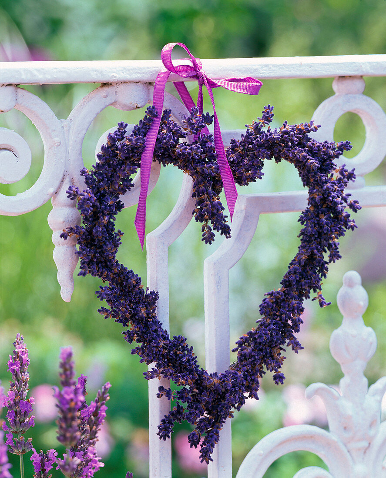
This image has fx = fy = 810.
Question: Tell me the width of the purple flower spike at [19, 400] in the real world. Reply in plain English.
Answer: It's about 18 mm across.

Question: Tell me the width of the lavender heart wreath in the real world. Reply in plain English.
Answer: It's about 213 mm across.

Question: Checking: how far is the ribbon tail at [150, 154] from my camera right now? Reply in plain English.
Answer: Looks like 476 mm.

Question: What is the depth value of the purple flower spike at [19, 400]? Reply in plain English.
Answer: Maybe 499 mm.

